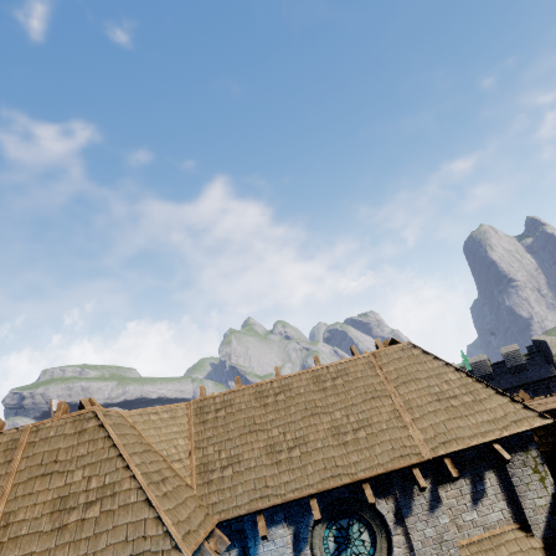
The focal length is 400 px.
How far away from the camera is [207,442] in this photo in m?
10.7

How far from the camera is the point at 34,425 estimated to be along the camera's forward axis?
902 cm

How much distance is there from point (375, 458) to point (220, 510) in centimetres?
402

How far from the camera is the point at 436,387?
36.1ft

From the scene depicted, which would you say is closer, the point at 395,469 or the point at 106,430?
the point at 106,430

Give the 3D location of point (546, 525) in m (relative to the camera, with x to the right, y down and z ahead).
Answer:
(6.60, 6.14, 8.98)

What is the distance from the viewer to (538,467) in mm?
9489

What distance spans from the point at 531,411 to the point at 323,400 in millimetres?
5511

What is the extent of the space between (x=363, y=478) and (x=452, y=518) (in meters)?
2.56

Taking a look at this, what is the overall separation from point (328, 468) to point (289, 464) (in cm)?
99

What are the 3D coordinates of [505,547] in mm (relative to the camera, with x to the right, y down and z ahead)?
(5524, 6599, 8840)

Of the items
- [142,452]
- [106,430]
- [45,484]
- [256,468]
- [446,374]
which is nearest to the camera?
[45,484]

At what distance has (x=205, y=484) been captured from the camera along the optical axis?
975 cm

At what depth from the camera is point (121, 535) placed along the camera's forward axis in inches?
263

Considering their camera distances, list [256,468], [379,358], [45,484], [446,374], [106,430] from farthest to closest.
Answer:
[379,358] → [446,374] → [256,468] → [106,430] → [45,484]

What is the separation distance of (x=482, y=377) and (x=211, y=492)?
28.5m

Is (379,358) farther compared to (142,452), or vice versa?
(379,358)

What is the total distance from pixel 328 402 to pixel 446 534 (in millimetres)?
4288

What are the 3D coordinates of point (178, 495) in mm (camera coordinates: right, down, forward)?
(-2195, 4904, 8448)

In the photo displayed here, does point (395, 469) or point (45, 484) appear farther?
point (395, 469)

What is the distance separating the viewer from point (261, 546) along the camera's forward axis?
8.98 metres

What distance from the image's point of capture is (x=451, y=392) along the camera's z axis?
35.3 ft

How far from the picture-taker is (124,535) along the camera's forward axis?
6.66 meters
